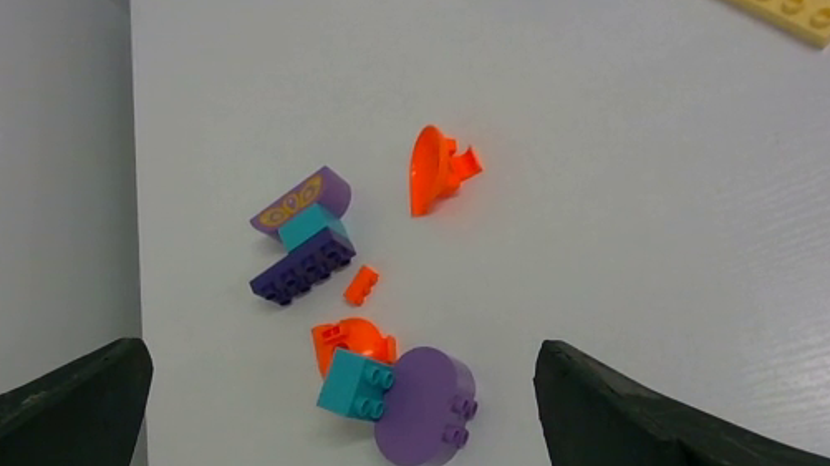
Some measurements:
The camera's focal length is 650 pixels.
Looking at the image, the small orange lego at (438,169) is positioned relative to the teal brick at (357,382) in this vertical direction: up.
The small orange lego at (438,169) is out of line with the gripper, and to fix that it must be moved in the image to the left.
